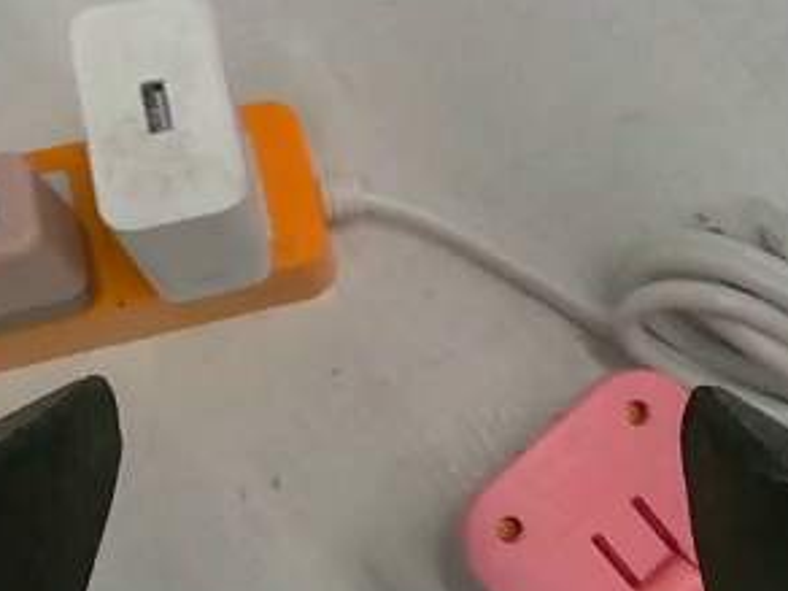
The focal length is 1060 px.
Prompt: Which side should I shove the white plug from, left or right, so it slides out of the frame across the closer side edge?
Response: right

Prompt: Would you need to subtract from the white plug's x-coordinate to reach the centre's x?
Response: no

